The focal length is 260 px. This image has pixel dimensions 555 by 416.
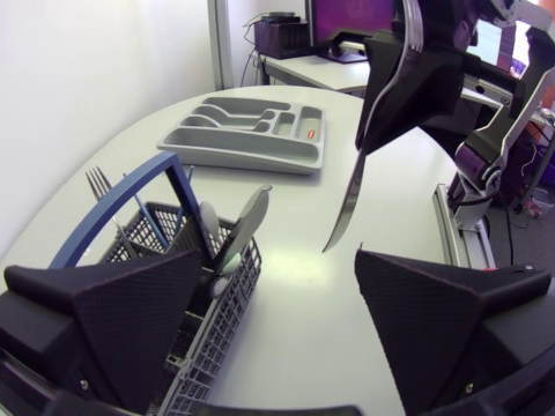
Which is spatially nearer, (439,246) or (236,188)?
(439,246)

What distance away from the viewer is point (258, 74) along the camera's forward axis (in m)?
1.458

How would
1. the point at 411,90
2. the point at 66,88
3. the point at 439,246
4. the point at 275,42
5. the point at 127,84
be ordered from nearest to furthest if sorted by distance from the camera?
the point at 411,90
the point at 439,246
the point at 66,88
the point at 127,84
the point at 275,42

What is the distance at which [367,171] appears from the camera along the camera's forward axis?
0.530 metres

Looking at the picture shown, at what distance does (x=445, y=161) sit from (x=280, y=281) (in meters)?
0.513

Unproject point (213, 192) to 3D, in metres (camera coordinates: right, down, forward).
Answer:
(-0.124, -0.029, 0.496)

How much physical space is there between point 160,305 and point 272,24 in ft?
4.548

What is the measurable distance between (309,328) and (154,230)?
23.2cm

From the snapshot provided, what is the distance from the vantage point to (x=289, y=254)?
39.3cm

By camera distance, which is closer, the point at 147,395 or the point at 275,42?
the point at 147,395

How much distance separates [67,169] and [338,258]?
0.719 m

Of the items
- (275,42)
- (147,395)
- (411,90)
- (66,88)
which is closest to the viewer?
(147,395)

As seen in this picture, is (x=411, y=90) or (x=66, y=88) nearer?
(x=411, y=90)

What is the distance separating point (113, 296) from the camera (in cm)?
5.2

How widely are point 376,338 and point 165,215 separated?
312 mm

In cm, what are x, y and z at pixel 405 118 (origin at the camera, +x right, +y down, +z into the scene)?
(7.9, -5.4, 14.0)

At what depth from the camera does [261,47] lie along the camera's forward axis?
1.246 meters

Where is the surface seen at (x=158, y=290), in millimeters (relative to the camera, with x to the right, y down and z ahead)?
(-36, 26, 73)

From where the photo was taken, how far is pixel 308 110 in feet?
2.253

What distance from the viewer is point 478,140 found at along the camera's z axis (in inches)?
12.28

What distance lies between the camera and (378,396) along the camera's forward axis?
0.777ft

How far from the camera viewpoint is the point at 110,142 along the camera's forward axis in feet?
2.186

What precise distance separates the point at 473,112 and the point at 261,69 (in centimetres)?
187.9
